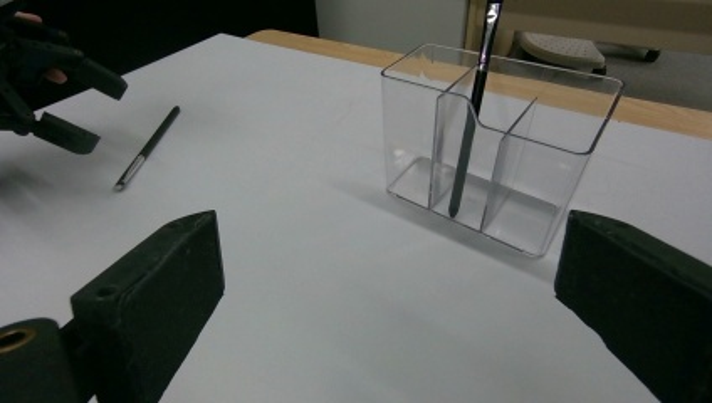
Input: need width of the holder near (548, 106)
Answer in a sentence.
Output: From the image, the width of the holder near (548, 106) is estimated at 12.5 cm.
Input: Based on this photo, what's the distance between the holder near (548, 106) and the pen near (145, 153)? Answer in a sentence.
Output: distance from the holder near (548, 106) to the pen near (145, 153) is roughly 36.1 cm
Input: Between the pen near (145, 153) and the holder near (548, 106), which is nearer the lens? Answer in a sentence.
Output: Comparing how far the holder near (548, 106) and the pen near (145, 153) are from the camera, the nearer is the holder.
